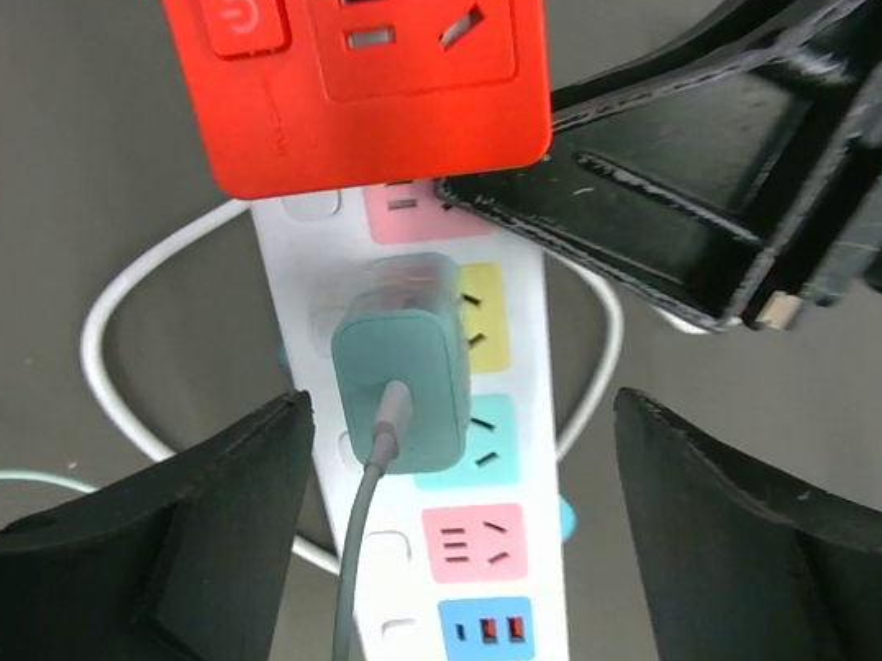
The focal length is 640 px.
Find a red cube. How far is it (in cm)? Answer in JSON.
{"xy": [359, 51], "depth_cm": 9.9}
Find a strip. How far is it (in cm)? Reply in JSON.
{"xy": [491, 584], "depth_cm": 22.6}
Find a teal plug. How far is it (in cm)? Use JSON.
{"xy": [404, 374], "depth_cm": 15.0}
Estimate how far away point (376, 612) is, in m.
0.232
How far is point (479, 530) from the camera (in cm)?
21.6
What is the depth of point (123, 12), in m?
0.267
